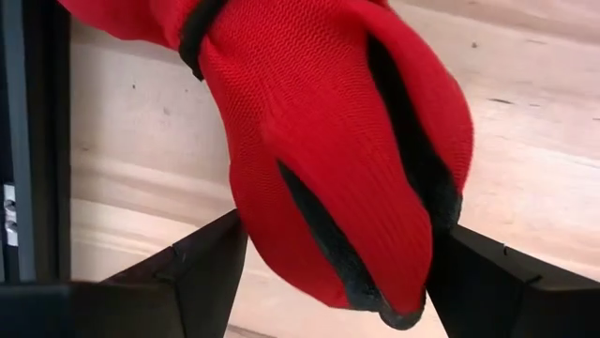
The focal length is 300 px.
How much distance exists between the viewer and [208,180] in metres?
0.13

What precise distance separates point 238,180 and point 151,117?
7.1cm

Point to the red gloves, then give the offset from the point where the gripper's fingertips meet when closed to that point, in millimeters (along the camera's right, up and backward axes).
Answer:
[328,141], offset (-4, 26, 44)

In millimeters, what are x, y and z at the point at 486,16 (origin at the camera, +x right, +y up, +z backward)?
(68, 57, -111)

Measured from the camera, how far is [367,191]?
68 mm

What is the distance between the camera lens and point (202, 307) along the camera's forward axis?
0.07 m

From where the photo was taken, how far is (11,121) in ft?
0.36

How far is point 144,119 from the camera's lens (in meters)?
0.13

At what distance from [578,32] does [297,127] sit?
12.1 cm

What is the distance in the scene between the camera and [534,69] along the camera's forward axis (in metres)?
0.12

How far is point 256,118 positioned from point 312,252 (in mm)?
39

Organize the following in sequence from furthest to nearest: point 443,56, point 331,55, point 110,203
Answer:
point 110,203 → point 443,56 → point 331,55

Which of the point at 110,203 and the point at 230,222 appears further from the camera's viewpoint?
the point at 110,203

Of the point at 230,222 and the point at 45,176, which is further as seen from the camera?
the point at 45,176

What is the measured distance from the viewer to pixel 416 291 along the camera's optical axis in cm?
7.7

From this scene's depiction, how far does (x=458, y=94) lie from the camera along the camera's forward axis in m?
0.07

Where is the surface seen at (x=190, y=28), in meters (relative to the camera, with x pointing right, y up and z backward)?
(-0.025, 0.032, -0.067)

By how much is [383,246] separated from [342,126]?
30 millimetres
